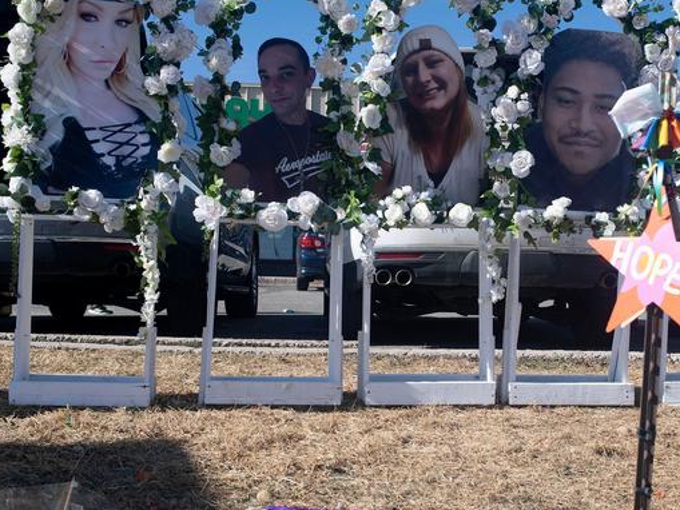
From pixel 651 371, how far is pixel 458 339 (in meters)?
5.61

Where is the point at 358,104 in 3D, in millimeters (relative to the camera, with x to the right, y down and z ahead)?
(96, -764, 5017)

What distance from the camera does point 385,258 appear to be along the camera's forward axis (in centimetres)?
628

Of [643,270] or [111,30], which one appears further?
[111,30]

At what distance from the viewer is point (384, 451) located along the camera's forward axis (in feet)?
13.3

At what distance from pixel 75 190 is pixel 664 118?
3136 millimetres

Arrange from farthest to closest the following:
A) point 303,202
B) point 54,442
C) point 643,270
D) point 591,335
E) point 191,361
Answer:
point 591,335
point 191,361
point 303,202
point 54,442
point 643,270

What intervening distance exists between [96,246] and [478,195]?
247cm

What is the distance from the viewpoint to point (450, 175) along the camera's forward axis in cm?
511

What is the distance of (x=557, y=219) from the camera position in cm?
505

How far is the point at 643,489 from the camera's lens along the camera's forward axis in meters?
2.53

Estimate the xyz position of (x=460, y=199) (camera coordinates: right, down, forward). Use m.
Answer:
(0.62, -0.29, 5.11)

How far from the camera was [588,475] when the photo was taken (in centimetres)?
373

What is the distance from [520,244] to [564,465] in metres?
1.63

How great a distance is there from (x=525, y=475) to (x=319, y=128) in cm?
211

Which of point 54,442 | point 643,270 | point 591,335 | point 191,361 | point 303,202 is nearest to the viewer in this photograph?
point 643,270

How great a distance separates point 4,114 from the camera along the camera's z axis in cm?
486

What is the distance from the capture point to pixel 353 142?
4.91 metres

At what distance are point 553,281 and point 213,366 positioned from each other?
2243 millimetres

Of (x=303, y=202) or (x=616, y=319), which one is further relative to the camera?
(x=303, y=202)

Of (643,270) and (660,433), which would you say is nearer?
(643,270)

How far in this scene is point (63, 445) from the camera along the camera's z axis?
405 cm

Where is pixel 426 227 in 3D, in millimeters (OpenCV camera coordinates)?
(442, -139, 5004)
